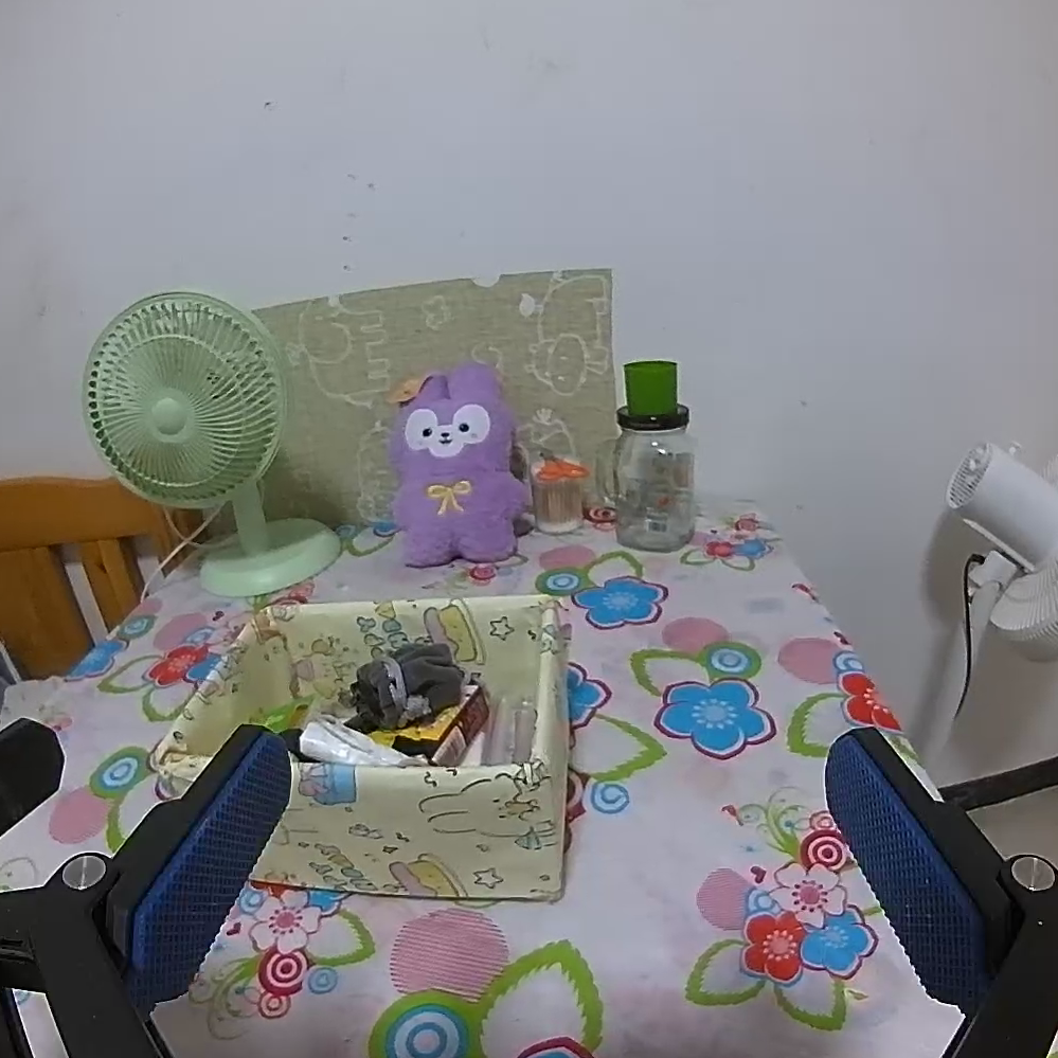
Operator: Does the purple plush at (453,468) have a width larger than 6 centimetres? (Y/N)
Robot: Y
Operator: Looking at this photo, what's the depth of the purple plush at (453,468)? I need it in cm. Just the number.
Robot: 66
